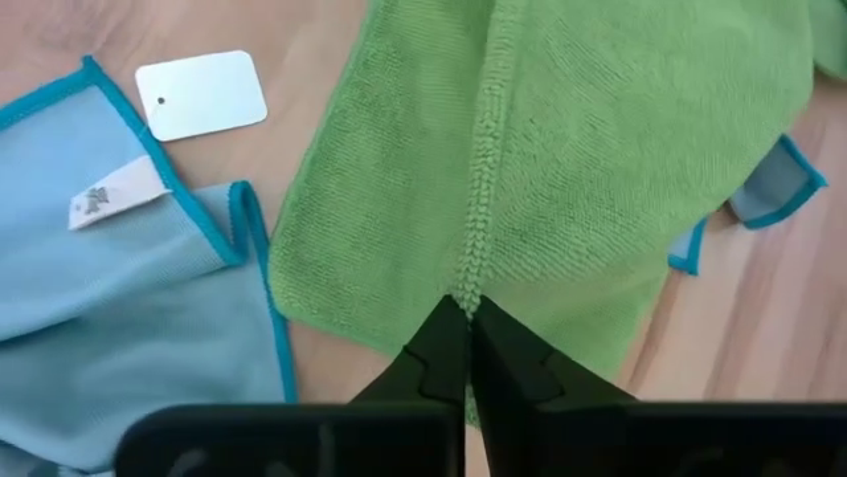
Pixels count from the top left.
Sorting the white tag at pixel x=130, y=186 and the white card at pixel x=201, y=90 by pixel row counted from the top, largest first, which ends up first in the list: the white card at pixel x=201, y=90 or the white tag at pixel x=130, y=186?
the white tag
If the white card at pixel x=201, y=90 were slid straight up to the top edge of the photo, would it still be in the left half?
yes
